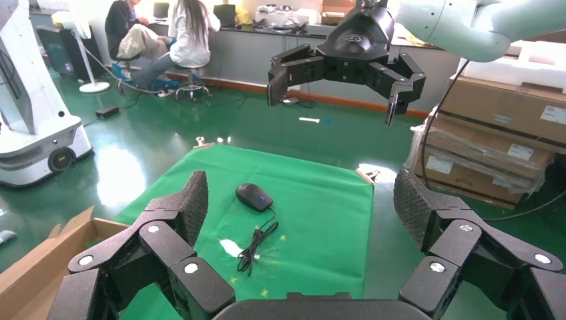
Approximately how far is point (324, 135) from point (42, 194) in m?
2.216

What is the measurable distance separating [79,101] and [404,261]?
3.523 meters

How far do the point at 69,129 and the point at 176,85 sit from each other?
5.455ft

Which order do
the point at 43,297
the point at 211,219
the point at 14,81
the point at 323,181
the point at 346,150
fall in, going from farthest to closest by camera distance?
the point at 346,150 → the point at 14,81 → the point at 323,181 → the point at 211,219 → the point at 43,297

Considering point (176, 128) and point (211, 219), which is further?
point (176, 128)

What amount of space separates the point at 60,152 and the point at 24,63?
2.112 ft

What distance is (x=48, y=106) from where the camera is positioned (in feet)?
6.274

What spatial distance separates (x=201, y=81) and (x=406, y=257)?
116.68 inches

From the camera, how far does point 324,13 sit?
2892mm

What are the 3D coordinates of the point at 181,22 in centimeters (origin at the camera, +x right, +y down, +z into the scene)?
(-89.4, -124.2, 253.3)

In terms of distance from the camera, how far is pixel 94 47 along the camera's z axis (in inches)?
136.80

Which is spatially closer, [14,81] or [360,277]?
[360,277]

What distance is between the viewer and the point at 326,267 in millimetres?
598

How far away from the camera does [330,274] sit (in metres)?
0.583

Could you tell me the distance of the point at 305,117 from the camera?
9.928ft

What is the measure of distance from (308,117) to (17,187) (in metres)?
2.431

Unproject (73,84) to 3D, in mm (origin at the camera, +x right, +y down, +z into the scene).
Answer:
(-2605, -984, 3567)

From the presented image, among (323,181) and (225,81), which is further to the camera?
(225,81)

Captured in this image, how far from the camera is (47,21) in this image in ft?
11.097

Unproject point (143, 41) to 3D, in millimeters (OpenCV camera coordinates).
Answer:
(-1387, -1204, 2843)

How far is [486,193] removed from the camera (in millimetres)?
1866

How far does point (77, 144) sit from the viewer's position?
222.8 centimetres

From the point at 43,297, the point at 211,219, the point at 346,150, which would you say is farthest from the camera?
the point at 346,150
